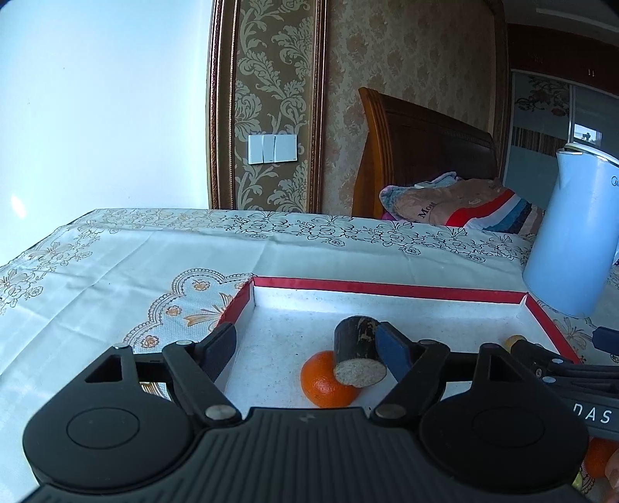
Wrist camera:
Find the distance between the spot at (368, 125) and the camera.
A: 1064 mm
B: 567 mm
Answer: A
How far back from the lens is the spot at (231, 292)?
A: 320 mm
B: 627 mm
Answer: A
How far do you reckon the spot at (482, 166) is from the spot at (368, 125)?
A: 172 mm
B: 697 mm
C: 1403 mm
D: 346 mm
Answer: C
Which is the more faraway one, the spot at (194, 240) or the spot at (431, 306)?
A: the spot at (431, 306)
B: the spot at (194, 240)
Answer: B
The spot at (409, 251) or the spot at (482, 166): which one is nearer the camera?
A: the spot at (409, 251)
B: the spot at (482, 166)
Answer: A
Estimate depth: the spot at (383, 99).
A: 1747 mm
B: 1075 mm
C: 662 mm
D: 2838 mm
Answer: B
